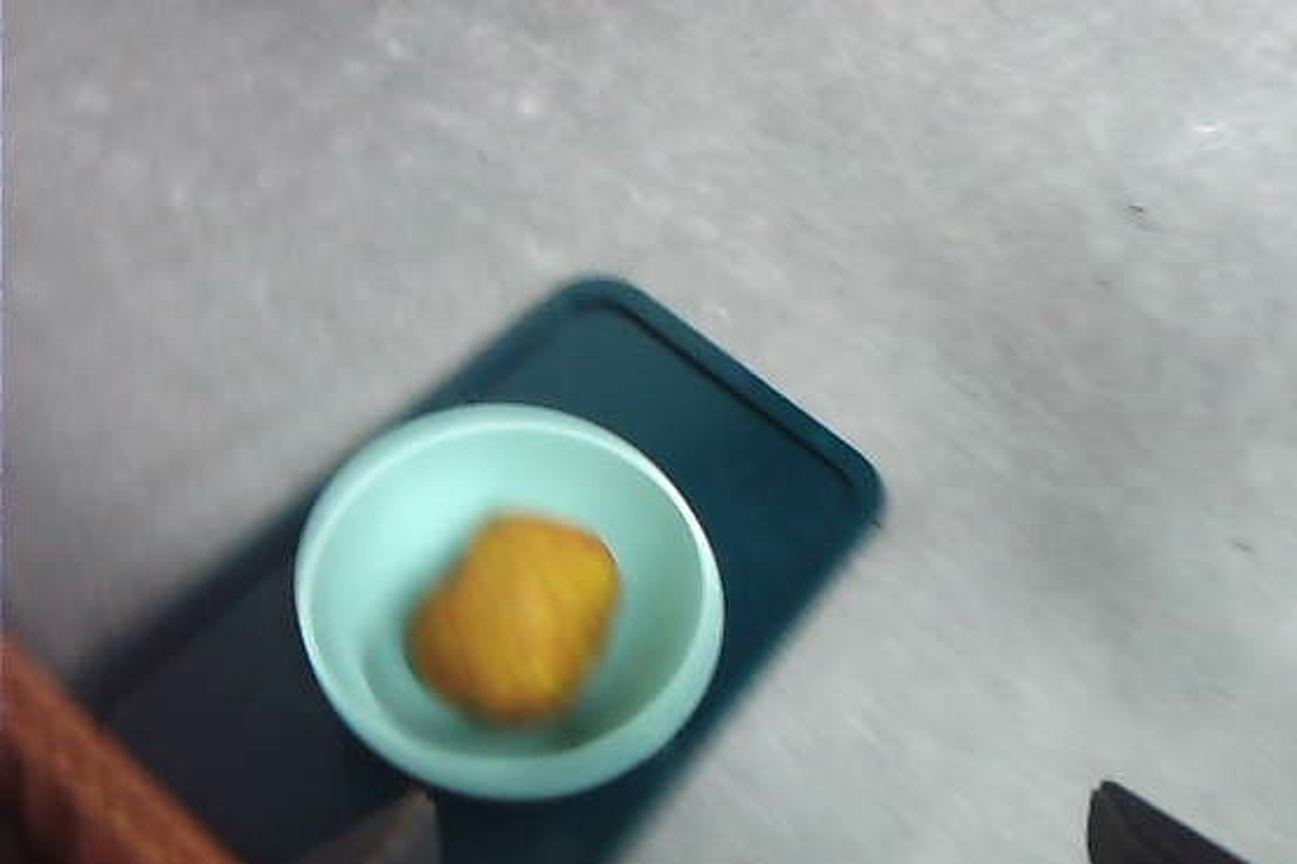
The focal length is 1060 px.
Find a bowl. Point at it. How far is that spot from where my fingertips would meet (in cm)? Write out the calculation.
Where the fingertips would meet: at (775, 819), depth ~ 12.3 cm
Bowl: at (399, 513), depth ~ 34.9 cm
Forward = object depth - fingertip depth = 34.9 - 12.3 = 22.6 cm
Right of the fingertips ~ -12.2 cm
Down from the fingertips ~ -4.6 cm
Total distance = sqrt(forward**2 + right**2 + down**2) = sqrt(22.6**2 + (-12.2)**2 + (-4.6)**2) = 26.1 cm
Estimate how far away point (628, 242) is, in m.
0.471
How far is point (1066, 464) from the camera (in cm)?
46.6
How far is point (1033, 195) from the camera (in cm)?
54.6
